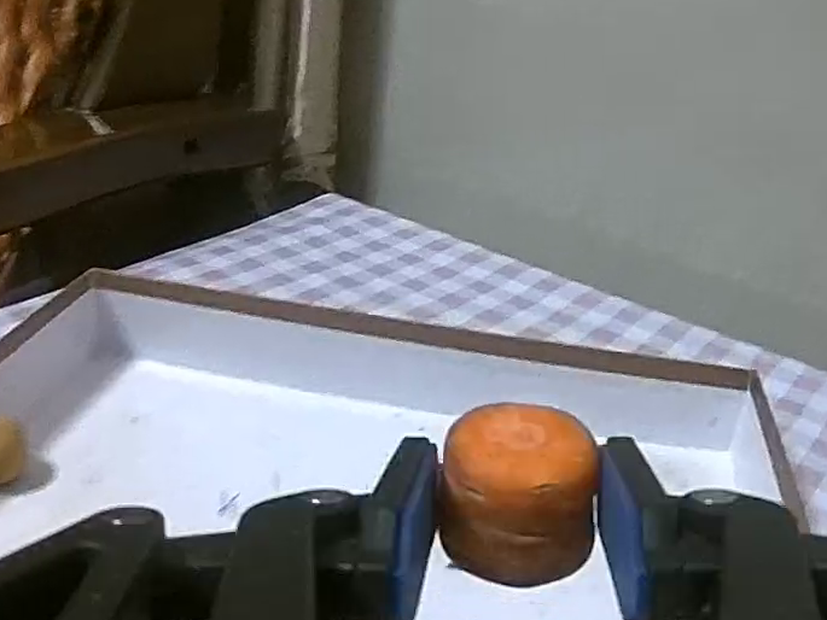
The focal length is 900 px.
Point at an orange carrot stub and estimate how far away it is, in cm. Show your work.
Position in the image: (523, 469)
Edges: (511, 584), (523, 404)
Size in the image = √((523 - 511)² + (584 - 404)²) = 180 px
Real size ≈ 2.9 cm
Depth = focal length · real size / size in the image = 900 · 2.9 / 180 = 14.5 cm
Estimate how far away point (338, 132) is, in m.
0.766
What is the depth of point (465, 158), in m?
0.690
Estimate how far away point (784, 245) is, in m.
0.556
